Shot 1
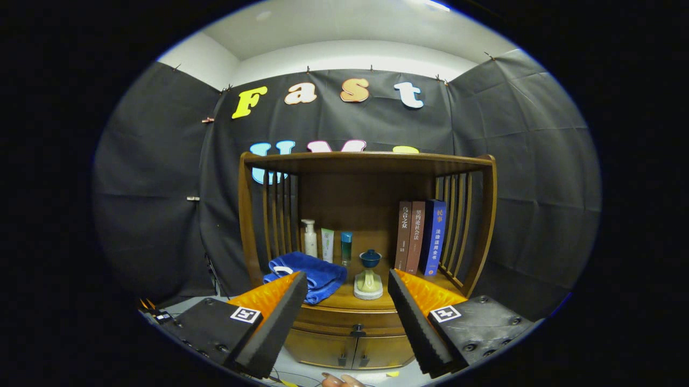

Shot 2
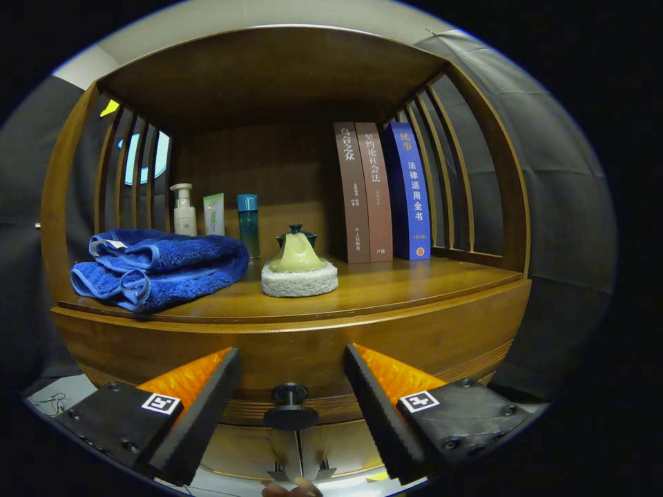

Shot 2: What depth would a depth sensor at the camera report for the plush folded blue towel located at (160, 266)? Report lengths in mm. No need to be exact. 153 millimetres from the camera.
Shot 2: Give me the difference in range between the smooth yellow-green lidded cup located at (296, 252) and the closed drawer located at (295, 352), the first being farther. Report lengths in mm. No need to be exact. That's about 85 millimetres.
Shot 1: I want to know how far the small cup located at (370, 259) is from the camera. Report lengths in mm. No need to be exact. Roughly 542 millimetres from the viewpoint.
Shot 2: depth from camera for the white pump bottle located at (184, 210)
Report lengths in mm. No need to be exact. It's 368 millimetres away.
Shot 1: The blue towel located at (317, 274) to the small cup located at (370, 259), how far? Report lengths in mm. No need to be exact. 201 millimetres or so.
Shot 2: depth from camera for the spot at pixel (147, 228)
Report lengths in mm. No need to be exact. Its depth is about 338 millimetres.
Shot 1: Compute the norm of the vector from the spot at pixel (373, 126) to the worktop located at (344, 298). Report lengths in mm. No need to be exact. About 982 millimetres, straight-line.
